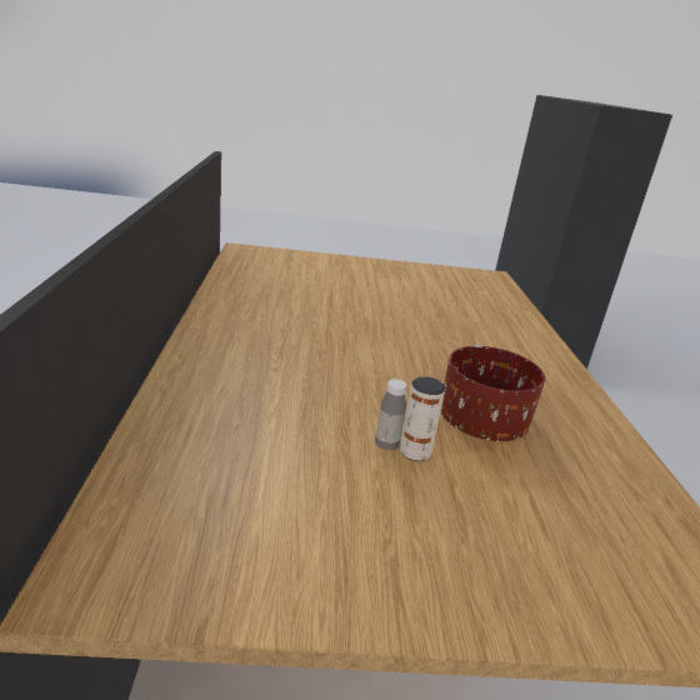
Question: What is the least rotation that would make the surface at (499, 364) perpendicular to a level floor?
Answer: About 1 degree

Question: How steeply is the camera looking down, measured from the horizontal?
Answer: About 26 degrees

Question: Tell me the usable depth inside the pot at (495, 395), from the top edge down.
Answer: About 10.2cm

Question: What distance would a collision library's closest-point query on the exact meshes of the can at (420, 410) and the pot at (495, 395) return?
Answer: About 9.2cm

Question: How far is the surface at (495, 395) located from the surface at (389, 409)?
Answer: About 19.3cm

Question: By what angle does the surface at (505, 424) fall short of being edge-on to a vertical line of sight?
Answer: About 2 degrees

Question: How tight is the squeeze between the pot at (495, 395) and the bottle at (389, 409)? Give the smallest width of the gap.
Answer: About 12.1cm

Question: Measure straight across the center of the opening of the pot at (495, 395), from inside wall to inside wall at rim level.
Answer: About 16.7cm

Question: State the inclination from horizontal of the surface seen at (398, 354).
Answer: About 0 degrees

